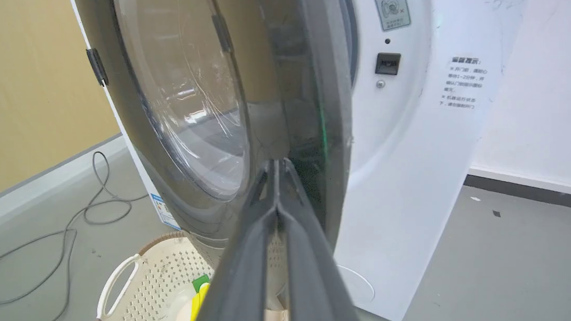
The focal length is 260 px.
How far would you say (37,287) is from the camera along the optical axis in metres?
0.58

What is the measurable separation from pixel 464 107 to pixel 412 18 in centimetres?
9.6

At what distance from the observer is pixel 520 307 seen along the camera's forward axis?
514mm

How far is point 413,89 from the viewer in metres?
0.26

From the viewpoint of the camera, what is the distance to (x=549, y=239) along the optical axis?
63.6cm

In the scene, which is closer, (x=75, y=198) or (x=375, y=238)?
(x=375, y=238)

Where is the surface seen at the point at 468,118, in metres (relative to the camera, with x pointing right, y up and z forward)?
(0.173, 0.039, 0.247)

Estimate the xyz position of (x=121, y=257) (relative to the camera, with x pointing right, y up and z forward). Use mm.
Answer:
(-431, -255, 648)

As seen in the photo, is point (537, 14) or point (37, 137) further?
point (37, 137)

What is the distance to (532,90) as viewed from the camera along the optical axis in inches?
24.38

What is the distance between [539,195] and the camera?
731 millimetres

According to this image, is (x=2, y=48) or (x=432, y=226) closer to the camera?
(x=432, y=226)

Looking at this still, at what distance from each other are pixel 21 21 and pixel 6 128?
0.34 m

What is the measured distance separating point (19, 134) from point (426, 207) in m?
1.15

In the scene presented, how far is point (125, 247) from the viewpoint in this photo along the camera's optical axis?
0.68 metres

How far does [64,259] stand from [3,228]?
0.32 meters

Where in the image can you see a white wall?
[556,98]

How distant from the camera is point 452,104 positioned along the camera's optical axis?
247 mm
